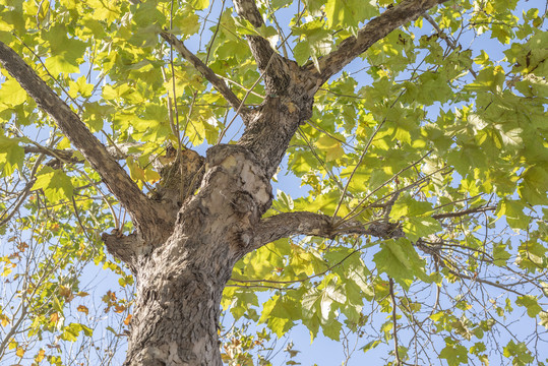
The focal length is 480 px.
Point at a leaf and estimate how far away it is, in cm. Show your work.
Position in the image: (401, 261)
Edges: (381, 247), (429, 281)
Span in the image = sqrt((429 - 381)^2 + (281 - 247)^2) = 59 px
Real span ≈ 21.2 cm
Depth = focal length * real span / span in the image = 480 * 21.2 / 59 = 172.5 cm
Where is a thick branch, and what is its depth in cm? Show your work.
Position in the image: (330, 227)
Edges: (255, 231), (495, 208)
Span in the image = sqrt((495 - 255)^2 + (231 - 208)^2) = 241 px
Real span ≈ 92.3 cm
Depth = focal length * real span / span in the image = 480 * 92.3 / 241 = 183.8 cm
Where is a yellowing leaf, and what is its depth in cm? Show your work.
Position in the image: (54, 184)
Edges: (38, 176), (71, 194)
Span in the image = sqrt((71 - 38)^2 + (194 - 176)^2) = 38 px
Real span ≈ 14.6 cm
Depth = focal length * real span / span in the image = 480 * 14.6 / 38 = 184.4 cm
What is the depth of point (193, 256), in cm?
145.6
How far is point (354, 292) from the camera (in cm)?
177.6
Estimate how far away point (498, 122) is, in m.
1.669
